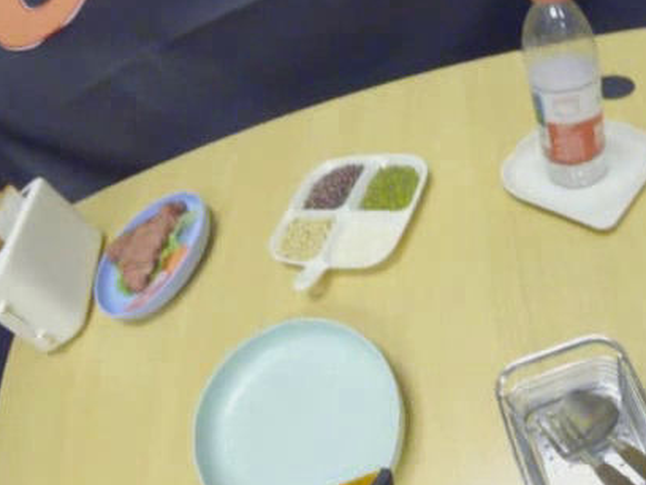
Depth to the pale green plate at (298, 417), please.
Its depth is about 40.9 cm.
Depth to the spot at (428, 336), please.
Its depth is about 40.5 cm.
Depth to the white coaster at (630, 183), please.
Its depth is about 40.1 cm.
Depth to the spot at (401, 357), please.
Its depth is about 40.5 cm.
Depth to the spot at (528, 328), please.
Its depth is about 36.5 cm.
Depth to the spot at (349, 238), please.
Its depth is about 51.8 cm.
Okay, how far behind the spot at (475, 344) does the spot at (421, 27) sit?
37.5 cm.
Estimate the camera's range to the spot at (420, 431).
Maybe 35.2 cm.
